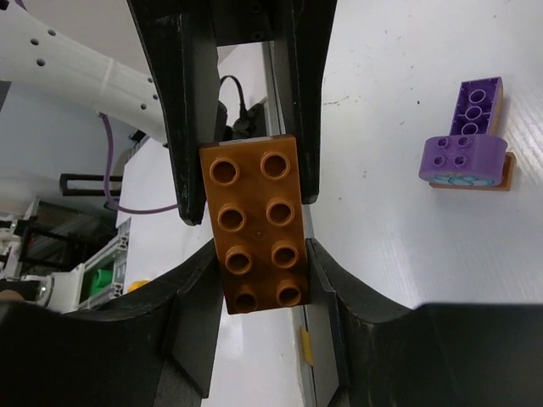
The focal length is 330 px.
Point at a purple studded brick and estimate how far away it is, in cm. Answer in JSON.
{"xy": [455, 160], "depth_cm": 25.9}
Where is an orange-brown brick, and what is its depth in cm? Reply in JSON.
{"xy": [251, 178], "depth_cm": 10.9}
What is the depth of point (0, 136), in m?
2.279
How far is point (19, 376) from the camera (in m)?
0.035
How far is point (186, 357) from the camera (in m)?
0.081
